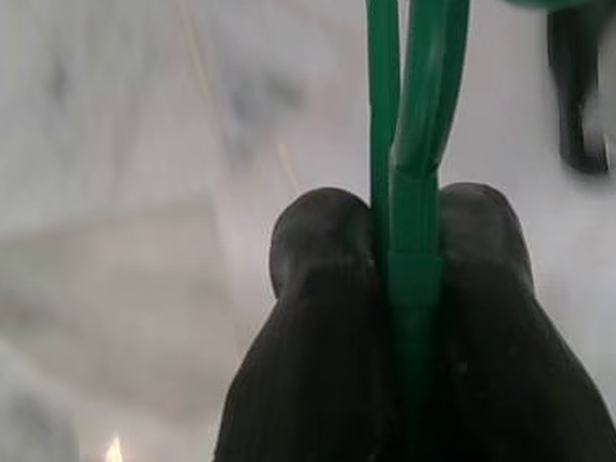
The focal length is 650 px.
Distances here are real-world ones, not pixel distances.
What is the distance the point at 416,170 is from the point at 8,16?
66.7cm

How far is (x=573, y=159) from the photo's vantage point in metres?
0.556

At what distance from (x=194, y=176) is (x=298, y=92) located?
0.134 meters

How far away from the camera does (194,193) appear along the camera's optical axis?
2.103 feet

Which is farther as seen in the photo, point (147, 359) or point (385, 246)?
point (147, 359)

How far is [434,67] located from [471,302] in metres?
0.025

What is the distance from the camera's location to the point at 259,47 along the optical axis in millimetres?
584

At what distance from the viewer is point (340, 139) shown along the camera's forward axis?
0.591m

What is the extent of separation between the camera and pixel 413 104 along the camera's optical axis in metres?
0.070

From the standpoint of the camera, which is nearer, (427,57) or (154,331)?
(427,57)

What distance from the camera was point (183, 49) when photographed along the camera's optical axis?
601mm

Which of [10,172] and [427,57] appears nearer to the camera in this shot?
[427,57]

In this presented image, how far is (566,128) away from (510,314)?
53.2 cm

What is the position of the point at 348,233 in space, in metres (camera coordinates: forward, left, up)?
(0.078, -0.005, 0.000)

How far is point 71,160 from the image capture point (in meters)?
0.659

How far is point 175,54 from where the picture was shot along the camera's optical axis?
0.604 metres

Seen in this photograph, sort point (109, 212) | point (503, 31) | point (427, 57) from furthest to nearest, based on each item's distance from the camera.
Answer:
point (109, 212) → point (503, 31) → point (427, 57)

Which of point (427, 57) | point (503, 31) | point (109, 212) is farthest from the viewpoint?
point (109, 212)

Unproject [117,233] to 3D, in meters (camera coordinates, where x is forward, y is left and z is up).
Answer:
(0.669, 0.193, -0.002)

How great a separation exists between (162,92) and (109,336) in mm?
268

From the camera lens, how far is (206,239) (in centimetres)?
65.2

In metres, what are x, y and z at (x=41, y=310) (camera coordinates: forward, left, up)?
(0.714, 0.284, -0.084)
